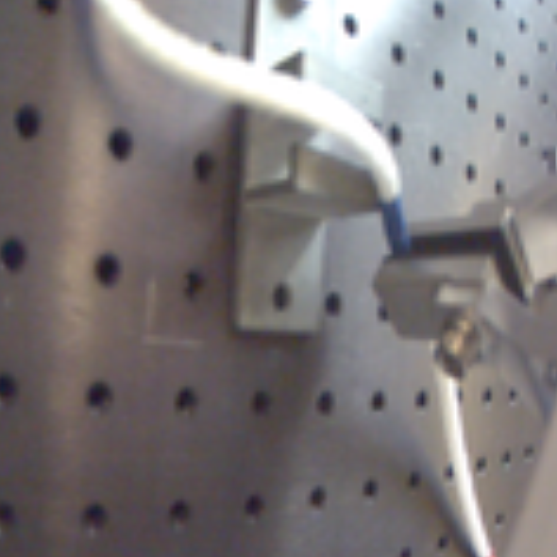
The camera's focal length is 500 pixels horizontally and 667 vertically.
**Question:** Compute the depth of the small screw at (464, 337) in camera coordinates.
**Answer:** 10.2 cm

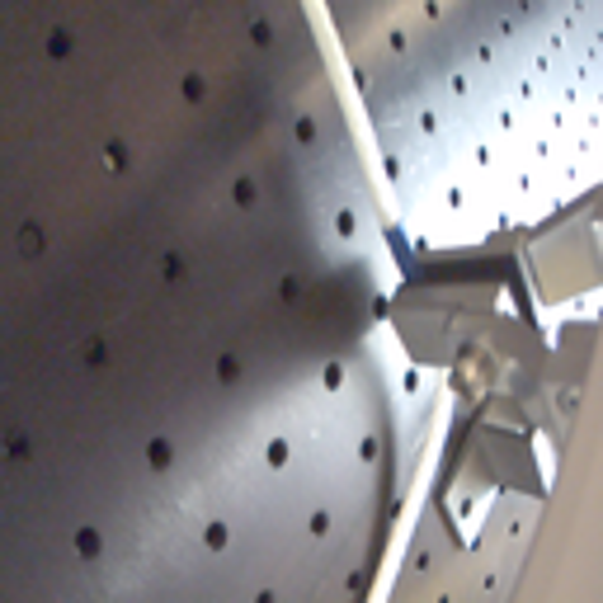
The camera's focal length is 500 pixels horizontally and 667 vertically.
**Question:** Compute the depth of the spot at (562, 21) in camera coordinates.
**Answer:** 23.8 cm

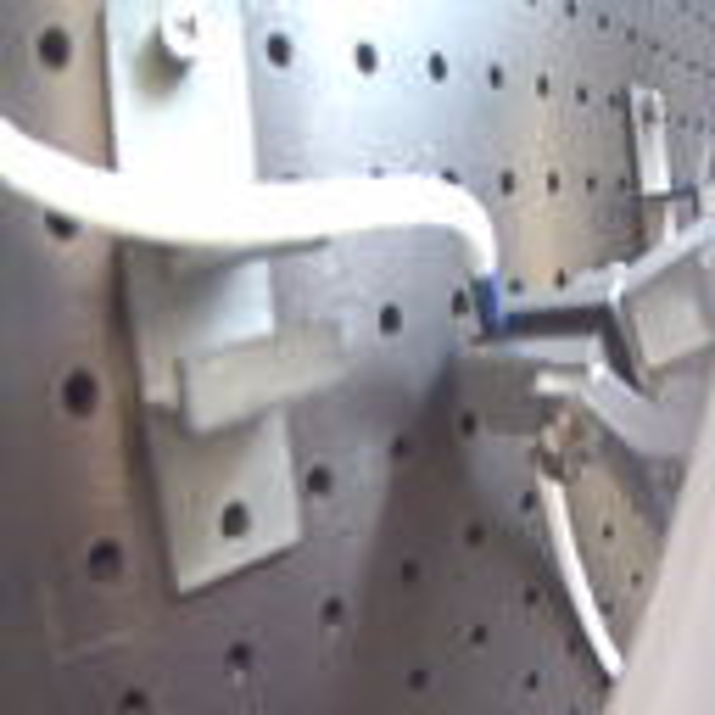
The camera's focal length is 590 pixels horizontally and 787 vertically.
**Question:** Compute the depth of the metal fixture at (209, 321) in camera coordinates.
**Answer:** 11.1 cm

